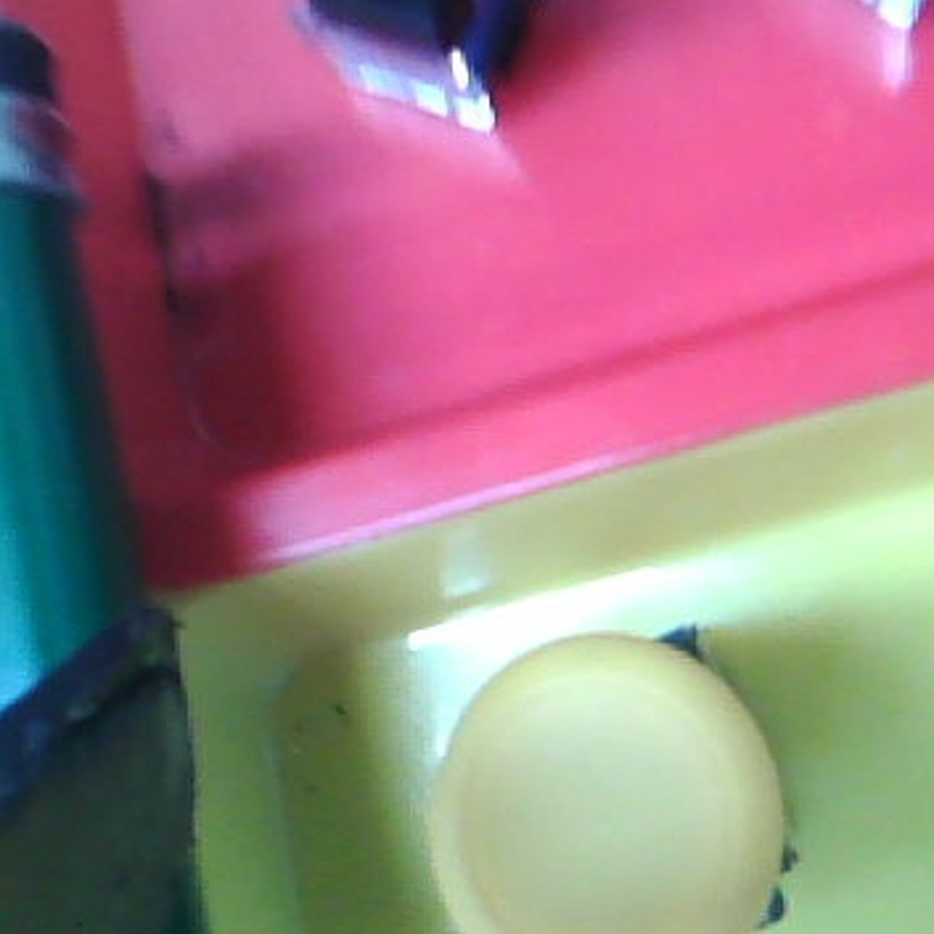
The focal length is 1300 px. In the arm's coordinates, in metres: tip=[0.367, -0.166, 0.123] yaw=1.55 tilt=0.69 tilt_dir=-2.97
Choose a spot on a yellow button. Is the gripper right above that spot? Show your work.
Yellow button: at (604, 797)
Where the gripper would land: (652, 713)
Offset right in the image ≈ -0.005 m
Offset up in the image ≈ -0.009 m
Image right, in the arm's axes = (cos(yaw), sin(yaw)) = (cos(1.55), sin(1.55)) = (0.021, 1.000)
Image up, in the arm's axes = (-sin(yaw), cos(yaw)) = (-1.000, 0.021)
Move = offset right × image right + offset up × image up = -0.005 × (0.021, 1.000) + (-0.009) × (-1.000, 0.021) = (0.009, -0.005) m
New position = tip + move = (0.367, -0.166) + (0.009, -0.005) = (0.376, -0.171) m
Length of the move = √(0.009² + (-0.005)²) = 0.010 m
Lined up (within 0.02 m)? 0.010 < 0.02, so yes
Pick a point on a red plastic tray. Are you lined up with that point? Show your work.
Red plastic tray: at (382, 321)
Where the gripper would land: (652, 713)
Offset right in the image ≈ -0.056 m
Offset up in the image ≈ 0.072 m
Image right, in the arm's axes = (cos(yaw), sin(yaw)) = (cos(1.55), sin(1.55)) = (0.021, 1.000)
Image up, in the arm's axes = (-sin(yaw), cos(yaw)) = (-1.000, 0.021)
Move = offset right × image right + offset up × image up = -0.056 × (0.021, 1.000) + 0.072 × (-1.000, 0.021) = (-0.073, -0.054) m
New position = tip + move = (0.367, -0.166) + (-0.073, -0.054) = (0.294, -0.220) m
Length of the move = √((-0.073)² + (-0.054)²) = 0.091 m
Lined up (within 0.02 m)? 0.091 ≥ 0.02, so no
